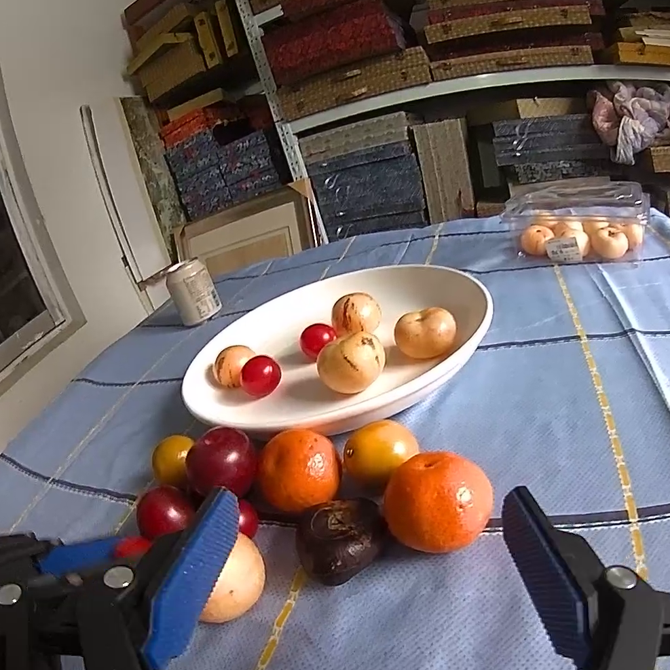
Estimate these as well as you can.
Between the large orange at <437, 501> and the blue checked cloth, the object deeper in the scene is the blue checked cloth.
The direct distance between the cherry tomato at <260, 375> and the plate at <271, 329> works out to 11.8 cm.
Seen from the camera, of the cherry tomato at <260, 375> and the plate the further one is the plate.
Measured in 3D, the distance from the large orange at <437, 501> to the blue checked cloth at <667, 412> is 15.7 cm.
